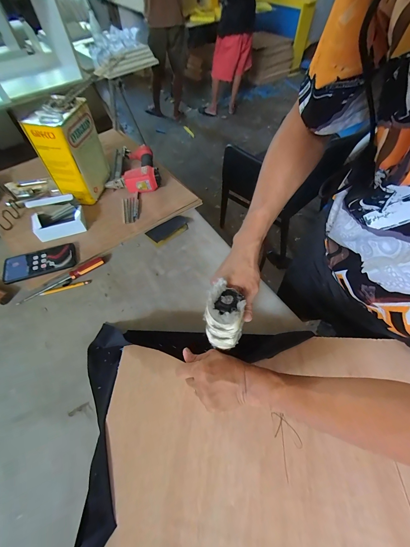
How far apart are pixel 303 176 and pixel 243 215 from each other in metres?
1.551

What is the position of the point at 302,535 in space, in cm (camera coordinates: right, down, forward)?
(12.6, 33.9, 30.7)

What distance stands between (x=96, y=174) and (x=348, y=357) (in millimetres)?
798

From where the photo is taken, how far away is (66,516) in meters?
0.365

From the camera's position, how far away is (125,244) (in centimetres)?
66.8

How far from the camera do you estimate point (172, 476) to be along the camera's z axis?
1.145ft

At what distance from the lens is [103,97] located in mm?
1636

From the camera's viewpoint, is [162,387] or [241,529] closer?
[241,529]

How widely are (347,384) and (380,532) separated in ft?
0.669

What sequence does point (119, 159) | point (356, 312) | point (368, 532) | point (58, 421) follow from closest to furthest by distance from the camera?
point (368, 532)
point (58, 421)
point (356, 312)
point (119, 159)

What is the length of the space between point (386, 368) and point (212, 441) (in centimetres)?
34.7

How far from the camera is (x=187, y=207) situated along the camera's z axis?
2.428 ft

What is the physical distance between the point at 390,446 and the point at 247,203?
1.518 m

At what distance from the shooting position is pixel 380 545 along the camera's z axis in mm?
301

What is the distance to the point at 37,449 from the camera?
0.416 m

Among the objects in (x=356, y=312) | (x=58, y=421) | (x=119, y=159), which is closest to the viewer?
(x=58, y=421)

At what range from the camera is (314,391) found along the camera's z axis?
30.0 centimetres

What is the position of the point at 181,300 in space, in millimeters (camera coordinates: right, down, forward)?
(-57, 66, 572)

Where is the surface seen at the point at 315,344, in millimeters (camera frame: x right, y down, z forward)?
(213, 137, 459)

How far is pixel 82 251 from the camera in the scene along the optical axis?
62.5 centimetres

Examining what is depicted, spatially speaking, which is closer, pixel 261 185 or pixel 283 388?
pixel 283 388

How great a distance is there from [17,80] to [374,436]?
2.421 m
